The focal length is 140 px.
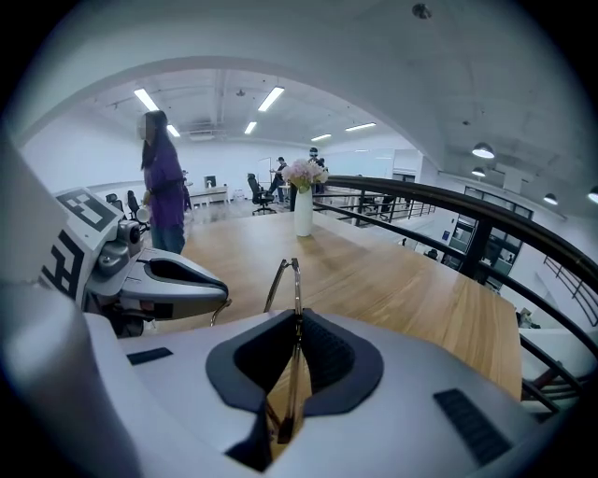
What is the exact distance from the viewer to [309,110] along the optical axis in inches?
132.96

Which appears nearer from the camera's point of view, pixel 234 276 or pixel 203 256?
pixel 234 276

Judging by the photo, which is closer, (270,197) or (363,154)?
(270,197)

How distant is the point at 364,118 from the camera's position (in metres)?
3.160

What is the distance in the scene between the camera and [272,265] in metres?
0.383

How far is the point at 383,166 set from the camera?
3.859 m

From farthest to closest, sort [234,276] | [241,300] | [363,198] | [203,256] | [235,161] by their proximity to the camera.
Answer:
[235,161] → [363,198] → [203,256] → [234,276] → [241,300]

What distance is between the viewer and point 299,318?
0.101 meters

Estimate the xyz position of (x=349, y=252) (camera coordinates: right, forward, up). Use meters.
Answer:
(0.167, 0.456, -0.041)

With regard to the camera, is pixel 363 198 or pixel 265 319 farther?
pixel 363 198

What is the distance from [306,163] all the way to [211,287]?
42.3 cm

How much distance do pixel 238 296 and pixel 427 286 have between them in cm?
47.0

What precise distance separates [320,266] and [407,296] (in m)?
0.231

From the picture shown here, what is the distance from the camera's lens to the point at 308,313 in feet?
0.324

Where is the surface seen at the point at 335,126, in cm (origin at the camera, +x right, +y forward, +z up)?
(128.6, 415.9, 406.1)

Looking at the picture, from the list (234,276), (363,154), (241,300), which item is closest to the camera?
(241,300)

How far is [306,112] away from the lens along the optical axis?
136.87 inches

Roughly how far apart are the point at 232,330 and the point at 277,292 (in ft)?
0.765

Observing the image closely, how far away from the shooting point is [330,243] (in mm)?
522

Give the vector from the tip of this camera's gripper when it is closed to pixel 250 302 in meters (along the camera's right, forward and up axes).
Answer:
(-0.092, 0.157, -0.072)

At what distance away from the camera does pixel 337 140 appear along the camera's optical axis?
15.221 feet

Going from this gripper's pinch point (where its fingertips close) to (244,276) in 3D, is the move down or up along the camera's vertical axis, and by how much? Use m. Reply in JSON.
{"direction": "down", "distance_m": 0.039}

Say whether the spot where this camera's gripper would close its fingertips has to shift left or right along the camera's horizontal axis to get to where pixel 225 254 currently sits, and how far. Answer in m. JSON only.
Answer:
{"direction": "left", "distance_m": 0.234}

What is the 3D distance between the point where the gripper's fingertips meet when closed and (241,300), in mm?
209

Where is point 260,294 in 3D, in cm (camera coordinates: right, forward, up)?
(-8.4, 28.5, -11.6)

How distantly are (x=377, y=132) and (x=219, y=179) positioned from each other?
19.066ft

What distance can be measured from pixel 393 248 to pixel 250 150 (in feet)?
19.694
